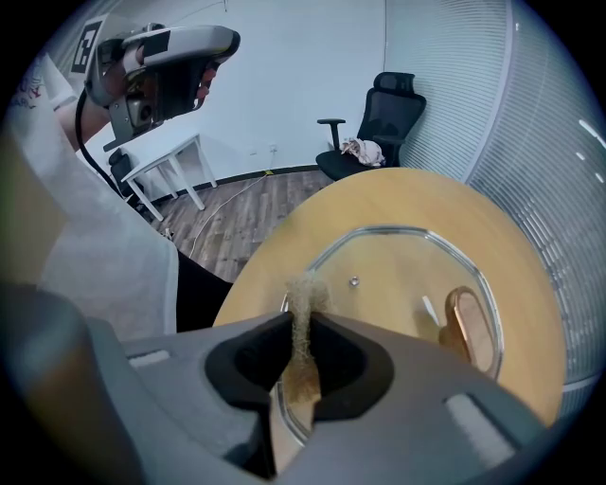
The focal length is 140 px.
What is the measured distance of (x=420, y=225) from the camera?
20.6cm

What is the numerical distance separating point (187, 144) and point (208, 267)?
4.444 feet

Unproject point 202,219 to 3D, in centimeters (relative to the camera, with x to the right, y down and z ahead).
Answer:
(-112.3, -24.8, 137.3)

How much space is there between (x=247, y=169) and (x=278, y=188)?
0.580 metres

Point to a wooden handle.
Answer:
(466, 327)

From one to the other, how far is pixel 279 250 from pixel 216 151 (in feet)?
6.681

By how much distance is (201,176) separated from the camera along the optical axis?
1647 mm

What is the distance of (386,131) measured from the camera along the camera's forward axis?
0.840 meters

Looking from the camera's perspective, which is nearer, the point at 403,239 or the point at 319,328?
the point at 319,328

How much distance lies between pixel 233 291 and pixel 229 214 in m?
1.448

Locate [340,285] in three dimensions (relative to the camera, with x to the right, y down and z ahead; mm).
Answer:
(40, 49, 153)

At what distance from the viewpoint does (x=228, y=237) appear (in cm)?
119.5

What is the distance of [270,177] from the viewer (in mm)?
1775

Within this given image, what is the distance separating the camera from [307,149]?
5.310ft

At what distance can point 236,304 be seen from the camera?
0.145 m

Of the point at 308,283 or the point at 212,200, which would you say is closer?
the point at 308,283

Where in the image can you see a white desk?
[171, 156]

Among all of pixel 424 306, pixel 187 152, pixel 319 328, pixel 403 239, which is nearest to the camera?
pixel 319 328

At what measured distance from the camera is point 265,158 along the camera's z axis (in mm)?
1656
